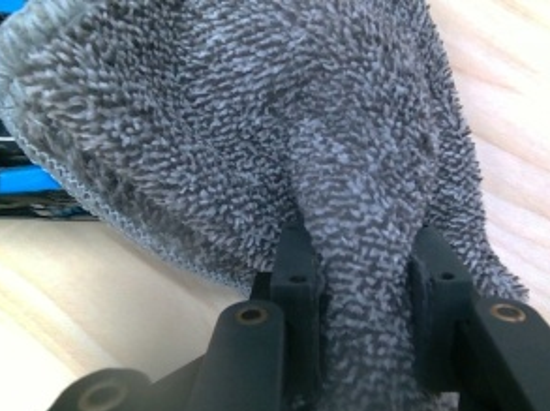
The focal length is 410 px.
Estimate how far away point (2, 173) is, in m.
0.106
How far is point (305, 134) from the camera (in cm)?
9.6
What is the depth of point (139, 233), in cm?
9.5
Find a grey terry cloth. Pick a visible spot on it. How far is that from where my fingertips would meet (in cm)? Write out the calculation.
Where the fingertips would meet: at (351, 248), depth: about 11.2 cm
Grey terry cloth: at (226, 117), depth: about 10.0 cm
Ahead = object depth - fingertip depth = 10.0 - 11.2 = -1.2 cm
Right of the fingertips: about -3.2 cm
Down from the fingertips: about -3.3 cm
Total distance = sqrt(ahead^2 + right^2 + down^2) = sqrt((-1.2)^2 + (-3.2)^2 + (-3.3)^2) = 4.8 cm
